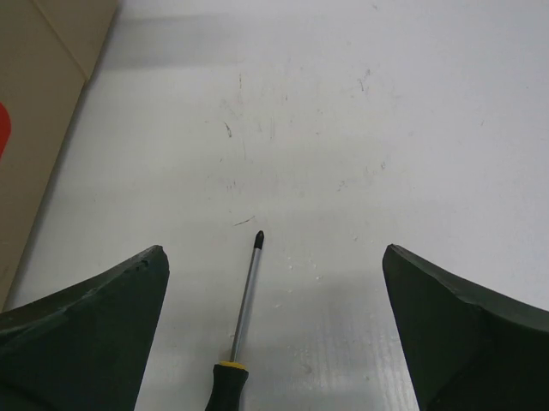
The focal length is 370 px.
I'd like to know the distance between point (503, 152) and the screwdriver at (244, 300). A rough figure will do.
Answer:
Approximately 193 mm
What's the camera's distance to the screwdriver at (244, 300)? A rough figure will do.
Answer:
Approximately 207 mm
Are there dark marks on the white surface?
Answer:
Yes, several scuffs.
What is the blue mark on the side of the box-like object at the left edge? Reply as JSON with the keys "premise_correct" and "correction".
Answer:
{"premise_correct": false, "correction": "The mark on the side of the box-like object is red, not blue."}
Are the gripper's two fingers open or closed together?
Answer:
The gripper's fingers are open, with a wide gap between them.
